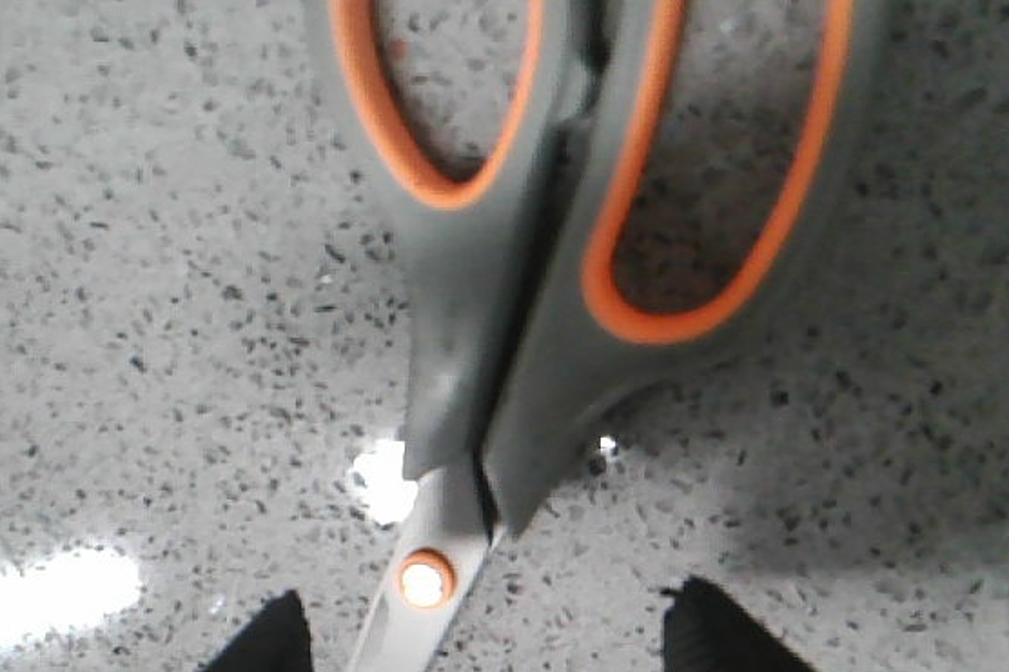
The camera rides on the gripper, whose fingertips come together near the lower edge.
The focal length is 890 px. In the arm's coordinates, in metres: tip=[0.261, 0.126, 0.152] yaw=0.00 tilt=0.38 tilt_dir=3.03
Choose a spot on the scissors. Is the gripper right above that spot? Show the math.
Scissors: at (530, 342)
Where the gripper would land: (574, 540)
Offset right in the picture ~ -0.004 m
Offset up in the picture ~ 0.036 m
Picture right, in the arm's axes = (cos(yaw), sin(yaw)) = (cos(0.00), sin(0.00)) = (1.000, 0.000)
Picture up, in the arm's axes = (-sin(yaw), cos(yaw)) = (0.000, 1.000)
Move = offset right * picture right + offset up * picture up = -0.004 * (1.000, 0.000) + 0.036 * (0.000, 1.000) = (-0.004, 0.036) m
Target = tip + move = (0.261, 0.126) + (-0.004, 0.036) = (0.257, 0.162) m
Length of the move = sqrt((-0.004)**2 + 0.036**2) = 0.036 m
Lined up (within 0.02 m)? 0.036 >= 0.02, so no
